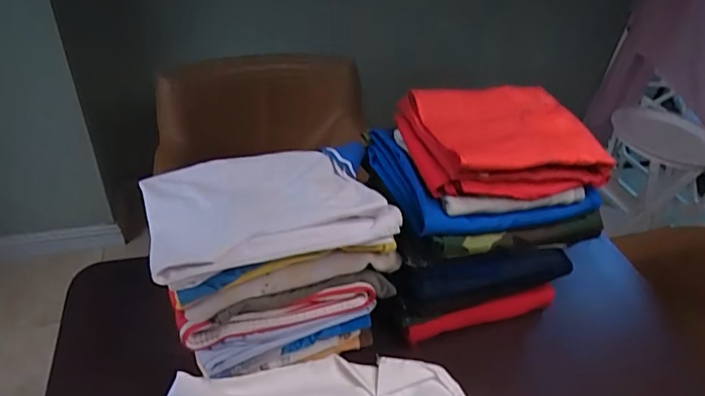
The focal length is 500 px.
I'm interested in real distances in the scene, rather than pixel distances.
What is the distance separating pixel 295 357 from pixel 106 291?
35.9 cm

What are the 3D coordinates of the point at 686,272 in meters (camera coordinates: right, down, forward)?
(1.009, 0.224, 1.504)

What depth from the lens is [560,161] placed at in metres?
0.637

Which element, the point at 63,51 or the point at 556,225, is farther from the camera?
the point at 63,51

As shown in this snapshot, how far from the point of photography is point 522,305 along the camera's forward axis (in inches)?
32.69

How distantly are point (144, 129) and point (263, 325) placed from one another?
1041mm

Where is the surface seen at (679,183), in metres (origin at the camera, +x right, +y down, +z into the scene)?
(1.297, -0.056, 1.977)

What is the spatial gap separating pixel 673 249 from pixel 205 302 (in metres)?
1.441

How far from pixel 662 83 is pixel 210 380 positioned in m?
2.659

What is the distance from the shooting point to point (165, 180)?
676mm

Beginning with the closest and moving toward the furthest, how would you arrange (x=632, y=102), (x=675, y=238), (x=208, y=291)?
1. (x=208, y=291)
2. (x=675, y=238)
3. (x=632, y=102)

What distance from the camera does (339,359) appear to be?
0.725 meters

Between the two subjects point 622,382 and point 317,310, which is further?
point 622,382

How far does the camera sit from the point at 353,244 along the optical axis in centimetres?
60.0

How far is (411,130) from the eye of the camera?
2.204ft

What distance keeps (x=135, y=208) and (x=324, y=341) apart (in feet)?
4.479

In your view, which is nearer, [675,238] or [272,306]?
[272,306]

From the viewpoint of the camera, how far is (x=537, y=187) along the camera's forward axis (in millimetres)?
655

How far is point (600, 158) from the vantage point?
65.2cm

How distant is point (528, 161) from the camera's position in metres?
0.624

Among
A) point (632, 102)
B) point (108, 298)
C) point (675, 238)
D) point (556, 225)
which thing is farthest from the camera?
point (632, 102)

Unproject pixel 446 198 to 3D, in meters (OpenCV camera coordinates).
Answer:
(0.119, 0.001, 0.630)

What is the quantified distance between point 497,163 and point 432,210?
9.9cm
